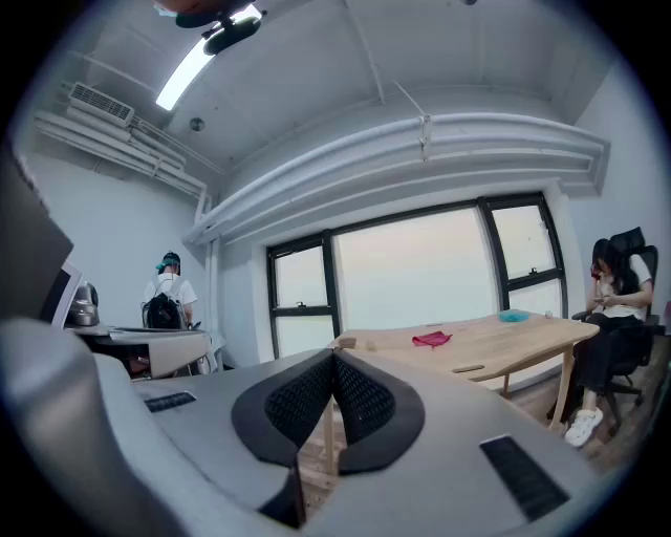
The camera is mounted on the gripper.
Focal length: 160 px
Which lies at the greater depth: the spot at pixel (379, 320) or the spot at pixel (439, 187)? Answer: the spot at pixel (379, 320)
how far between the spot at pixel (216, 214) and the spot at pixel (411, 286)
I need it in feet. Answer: 6.8 feet
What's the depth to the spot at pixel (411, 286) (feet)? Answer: 4.6 feet
